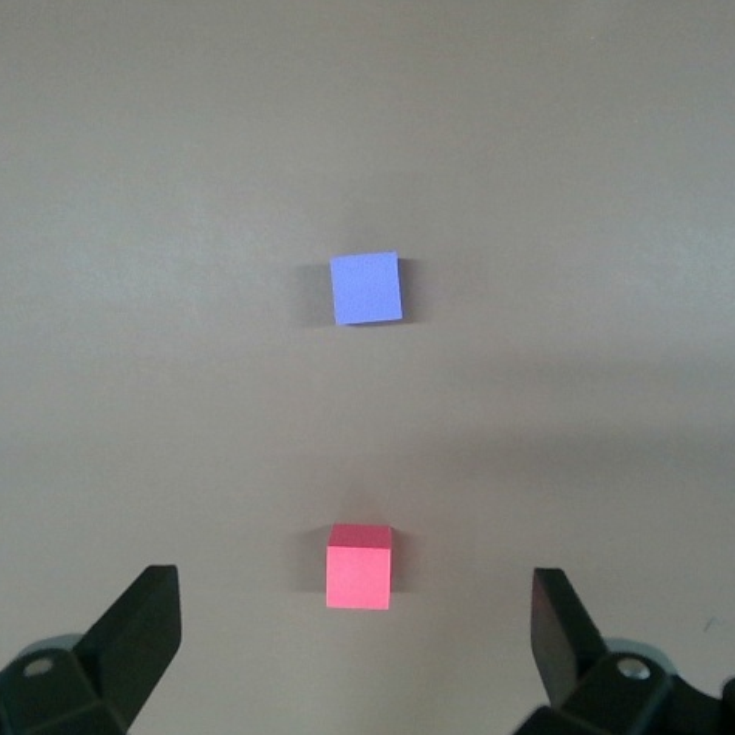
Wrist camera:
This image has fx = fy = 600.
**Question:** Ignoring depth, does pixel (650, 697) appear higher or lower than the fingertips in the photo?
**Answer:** lower

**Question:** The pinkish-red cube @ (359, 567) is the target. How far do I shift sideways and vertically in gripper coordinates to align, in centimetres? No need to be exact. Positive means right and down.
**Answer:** (-2, 15)

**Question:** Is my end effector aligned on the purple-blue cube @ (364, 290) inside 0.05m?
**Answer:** no

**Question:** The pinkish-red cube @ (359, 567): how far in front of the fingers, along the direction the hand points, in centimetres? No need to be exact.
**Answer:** 39

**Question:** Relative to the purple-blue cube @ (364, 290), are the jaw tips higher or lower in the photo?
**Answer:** lower

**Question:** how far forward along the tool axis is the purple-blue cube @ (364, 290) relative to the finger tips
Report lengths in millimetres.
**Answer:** 385

